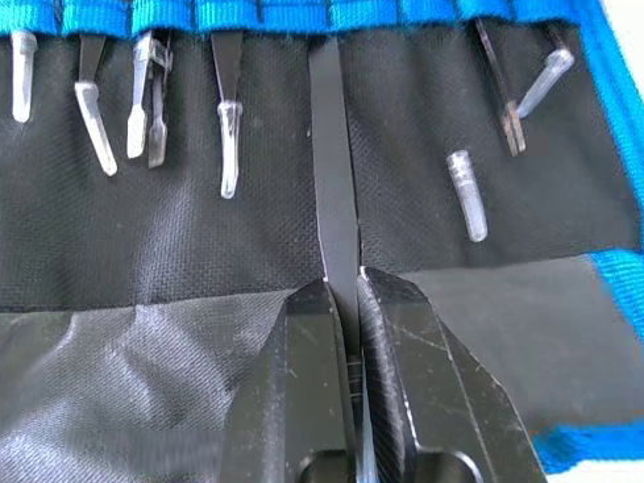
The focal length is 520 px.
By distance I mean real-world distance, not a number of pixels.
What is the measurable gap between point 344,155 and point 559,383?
0.233 feet

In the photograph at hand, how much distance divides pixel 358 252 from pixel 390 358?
0.116ft

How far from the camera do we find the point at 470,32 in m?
0.15

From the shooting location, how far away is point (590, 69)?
0.15 m

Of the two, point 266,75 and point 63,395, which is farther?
point 266,75

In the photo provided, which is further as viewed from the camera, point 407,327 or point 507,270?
point 507,270

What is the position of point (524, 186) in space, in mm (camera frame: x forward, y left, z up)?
(135, -52, 14)

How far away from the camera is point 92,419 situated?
100 mm

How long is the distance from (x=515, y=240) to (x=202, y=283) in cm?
7.7

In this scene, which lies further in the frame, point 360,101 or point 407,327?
point 360,101

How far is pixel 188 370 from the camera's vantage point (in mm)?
103

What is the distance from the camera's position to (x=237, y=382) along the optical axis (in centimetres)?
10.3

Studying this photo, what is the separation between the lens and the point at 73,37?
12.6cm

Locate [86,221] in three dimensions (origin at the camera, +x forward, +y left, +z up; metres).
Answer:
(0.114, 0.053, 0.004)

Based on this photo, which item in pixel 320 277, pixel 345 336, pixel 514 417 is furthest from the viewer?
pixel 320 277

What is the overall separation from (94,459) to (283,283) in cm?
5.1

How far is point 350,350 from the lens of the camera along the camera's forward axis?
9.1 cm

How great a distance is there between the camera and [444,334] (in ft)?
0.24

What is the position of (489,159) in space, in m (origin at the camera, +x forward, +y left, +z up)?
(0.135, -0.043, 0.021)

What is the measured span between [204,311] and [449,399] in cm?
6.1

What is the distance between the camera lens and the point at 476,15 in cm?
14.4

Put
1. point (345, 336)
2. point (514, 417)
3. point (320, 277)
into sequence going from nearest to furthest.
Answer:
point (514, 417)
point (345, 336)
point (320, 277)

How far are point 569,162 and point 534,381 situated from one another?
2.28 inches
